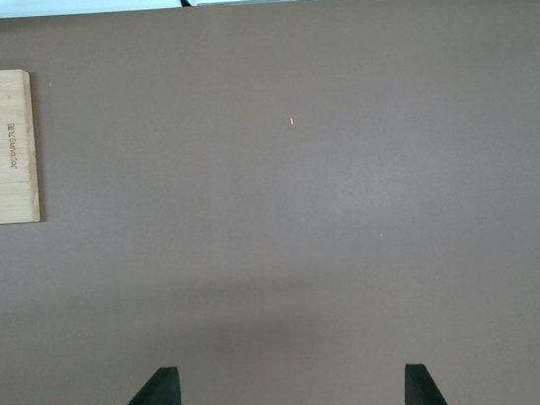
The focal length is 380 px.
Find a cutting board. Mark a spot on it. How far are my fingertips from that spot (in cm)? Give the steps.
Where the fingertips would meet: at (293, 371), depth ~ 16.4 cm
Cutting board: at (18, 171), depth ~ 59.6 cm
Ahead = object depth - fingertip depth = 59.6 - 16.4 = 43.2 cm
Right of the fingertips ~ -46.2 cm
Down from the fingertips ~ -15.6 cm
Total distance = sqrt(ahead**2 + right**2 + down**2) = sqrt(43.2**2 + (-46.2)**2 + (-15.6)**2) = 65.1 cm
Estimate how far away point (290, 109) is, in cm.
61.1
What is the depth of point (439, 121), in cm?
61.0
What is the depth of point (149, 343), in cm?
61.5
